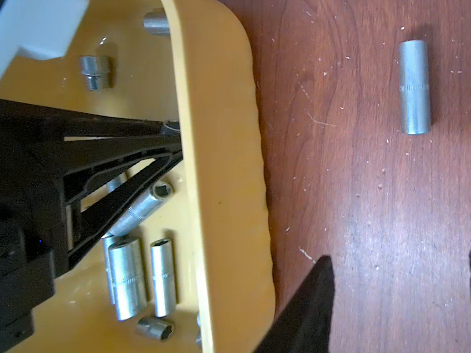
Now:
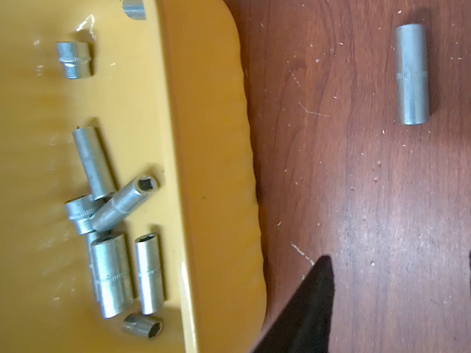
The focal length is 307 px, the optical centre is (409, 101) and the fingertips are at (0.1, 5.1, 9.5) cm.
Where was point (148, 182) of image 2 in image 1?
[164, 189]
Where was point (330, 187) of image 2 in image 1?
[336, 194]
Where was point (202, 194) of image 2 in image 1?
[218, 200]
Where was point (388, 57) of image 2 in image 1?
[392, 71]
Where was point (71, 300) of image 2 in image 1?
[87, 302]
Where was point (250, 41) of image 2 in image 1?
[262, 55]
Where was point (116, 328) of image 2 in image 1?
[130, 330]
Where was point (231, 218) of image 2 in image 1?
[243, 224]
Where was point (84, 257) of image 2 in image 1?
[101, 261]
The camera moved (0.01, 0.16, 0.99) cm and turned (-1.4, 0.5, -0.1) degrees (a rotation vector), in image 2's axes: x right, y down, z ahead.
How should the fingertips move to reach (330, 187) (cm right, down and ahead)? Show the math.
In image 1: (336, 194)
Lens distortion: small
Without the rotation = (336, 194) rotated by (1.4, -0.5, 0.1) degrees = (334, 186)
Shift in x = 334 - 330 = 4 px, too small to triangulate
Depth ≈ 18.2 cm
Right of the camera ≈ -4.7 cm
Down from the camera ≈ 4.8 cm
From the fingertips = (right, down, depth) - fingertips = (-4.7, 4.8, 18.2) - (0.1, 5.1, 9.5) = (-4.8, -0.3, 8.7) cm
If I closed now, would that point be between the fingertips? no
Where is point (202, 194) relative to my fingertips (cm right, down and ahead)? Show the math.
In image 1: (218, 200)
Lens distortion: small
Without the rotation = (218, 200) rotated by (1.4, -0.5, 0.1) degrees = (216, 192)
Shift in x = 216 - 202 = 14 px
Pixels from centre = 216 - 409 = -193 px
Depth = (focal length · move right - pixels from centre · move ahead) / shift = (307 · 0.01 - (-193) · 0.99) / 14 = (3.07 - (-191.07)) / 14 = 194.14 / 14 = 13.9 cm
Right of the camera ≈ -9.4 cm
Down from the camera ≈ 3.9 cm
From the fingertips = (right, down, depth) - fingertips = (-9.4, 3.9, 13.9) - (0.1, 5.1, 9.5) = (-9.5, -1.2, 4.4) cm
If I closed now, would that point be between the fingertips? no
